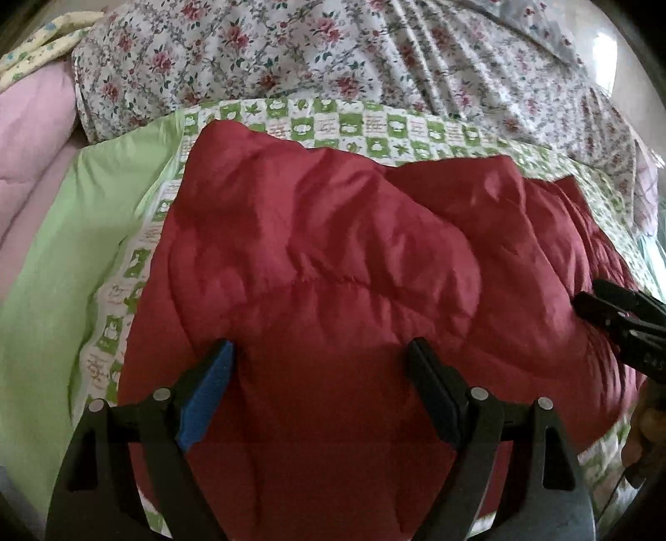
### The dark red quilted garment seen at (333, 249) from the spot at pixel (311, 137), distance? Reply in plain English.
Between the dark red quilted garment seen at (333, 249) and the spot at pixel (311, 137), the distance is 32.0 centimetres.

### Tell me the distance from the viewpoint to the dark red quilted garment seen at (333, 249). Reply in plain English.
The dark red quilted garment seen at (333, 249) is at a depth of 13.4 centimetres.

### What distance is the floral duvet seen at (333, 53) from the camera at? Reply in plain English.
The camera is separated from the floral duvet seen at (333, 53) by 29.6 centimetres.

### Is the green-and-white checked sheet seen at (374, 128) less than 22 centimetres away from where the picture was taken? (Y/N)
N

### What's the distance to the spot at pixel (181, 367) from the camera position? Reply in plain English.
The spot at pixel (181, 367) lies at roughly 9.7 centimetres from the camera.

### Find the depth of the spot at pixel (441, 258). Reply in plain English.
The spot at pixel (441, 258) lies at roughly 13.2 centimetres from the camera.

